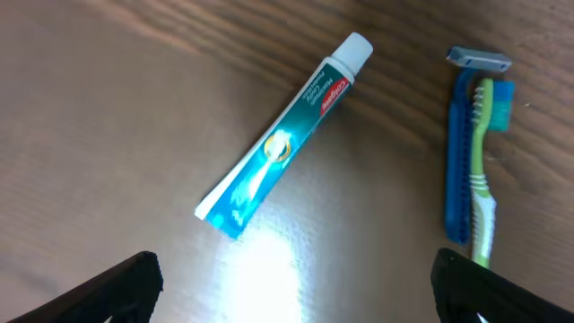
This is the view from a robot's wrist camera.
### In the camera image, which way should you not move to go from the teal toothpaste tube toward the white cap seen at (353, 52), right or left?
Left.

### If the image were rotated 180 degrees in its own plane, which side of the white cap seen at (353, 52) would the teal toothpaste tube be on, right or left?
Right.

